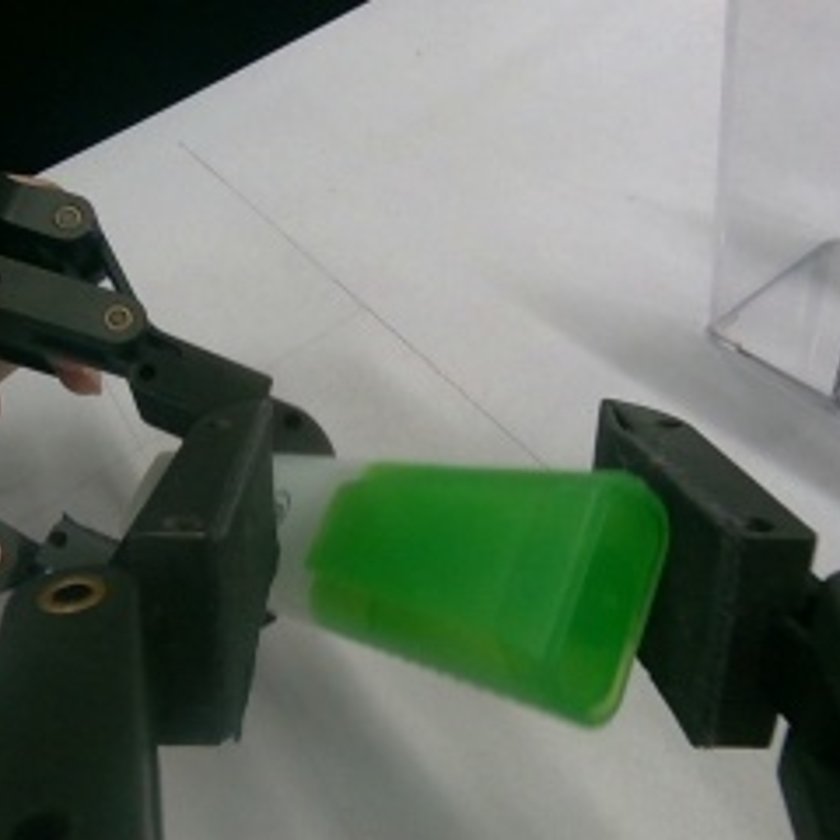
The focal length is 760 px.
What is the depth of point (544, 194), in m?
0.29
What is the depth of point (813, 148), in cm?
15.7
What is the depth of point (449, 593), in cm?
7.9
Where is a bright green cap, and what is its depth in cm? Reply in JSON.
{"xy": [477, 582], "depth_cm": 7.8}
